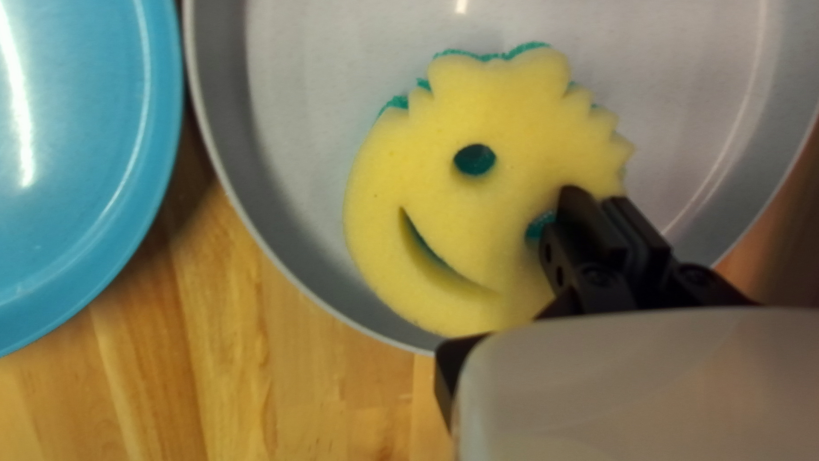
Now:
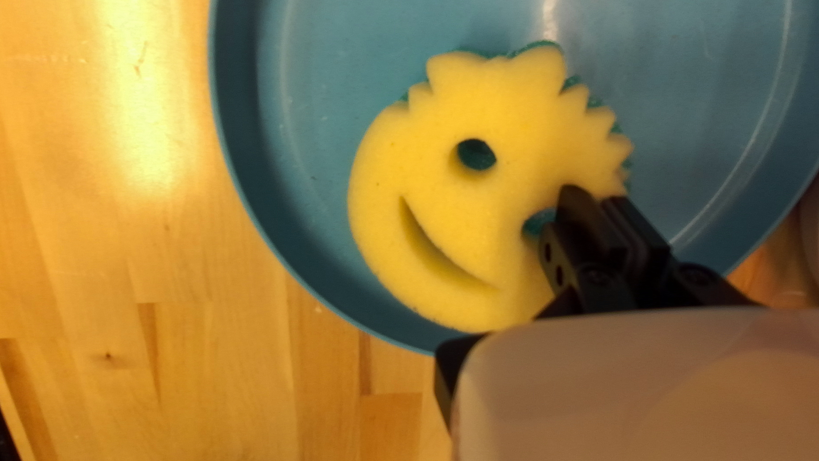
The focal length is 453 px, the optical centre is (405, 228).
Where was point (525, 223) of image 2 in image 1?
moved
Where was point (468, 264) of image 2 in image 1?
moved
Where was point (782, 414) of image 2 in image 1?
on the gripper
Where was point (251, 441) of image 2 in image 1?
out of view
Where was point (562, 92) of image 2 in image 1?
moved
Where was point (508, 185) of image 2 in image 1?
moved
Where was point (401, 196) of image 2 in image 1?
moved
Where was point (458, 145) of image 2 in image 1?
moved
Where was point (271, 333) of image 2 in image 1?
out of view
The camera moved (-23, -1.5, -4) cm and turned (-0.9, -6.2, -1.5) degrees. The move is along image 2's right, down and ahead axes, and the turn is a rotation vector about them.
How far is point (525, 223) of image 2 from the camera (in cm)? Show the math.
Match in image 1: it moved, so can't triangulate
Depth by eye ≈ 15.7 cm
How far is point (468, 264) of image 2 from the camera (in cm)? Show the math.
Match in image 1: it moved, so can't triangulate
Depth by eye ≈ 16.0 cm
